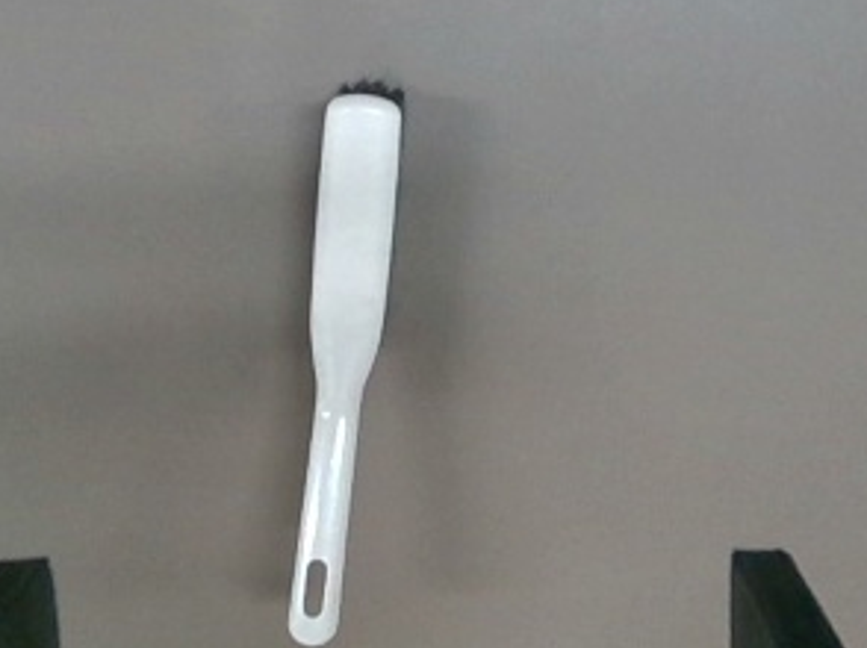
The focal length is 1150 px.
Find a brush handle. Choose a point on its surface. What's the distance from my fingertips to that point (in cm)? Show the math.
Where the fingertips would meet: at (395, 572), depth ≈ 16.4 cm
Brush handle: at (334, 431), depth ≈ 59.6 cm
Ahead = object depth - fingertip depth = 59.6 - 16.4 = 43.2 cm
Right of the fingertips ≈ -6.0 cm
Down from the fingertips ≈ 8.3 cm
Straight-line distance = sqrt(ahead^2 + right^2 + down^2) = sqrt(43.2^2 + (-6.0)^2 + 8.3^2) = 44.4 cm
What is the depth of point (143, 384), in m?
0.64
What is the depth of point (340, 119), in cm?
58.0
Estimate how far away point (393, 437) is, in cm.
64.5
